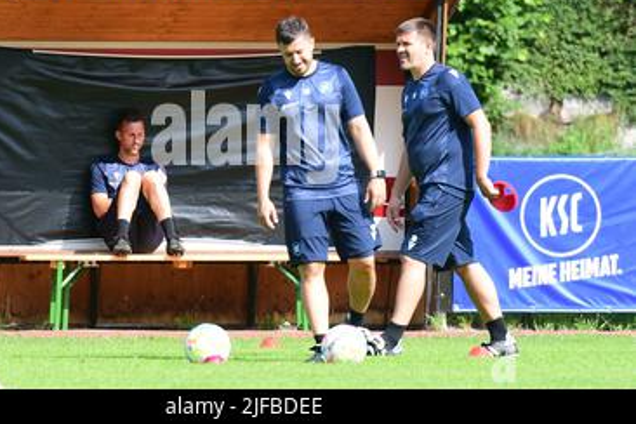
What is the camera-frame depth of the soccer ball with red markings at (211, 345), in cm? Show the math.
Opposite edges: (185, 343), (231, 343)
True size across the view ≈ 27.3 cm
Apparent size = 231 - 185 = 46 px
Focal length ≈ 1890 px
Distance from the camera = focal length × true size / apparent size = 1890 × 27.3 / 46 = 1121.7 cm
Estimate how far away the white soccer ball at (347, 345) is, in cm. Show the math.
Opposite edges: (321, 345), (367, 345)
True size across the view ≈ 26.5 cm
Apparent size = 367 - 321 = 46 px
Distance from the camera = focal length × true size / apparent size = 1890 × 26.5 / 46 = 1088.8 cm
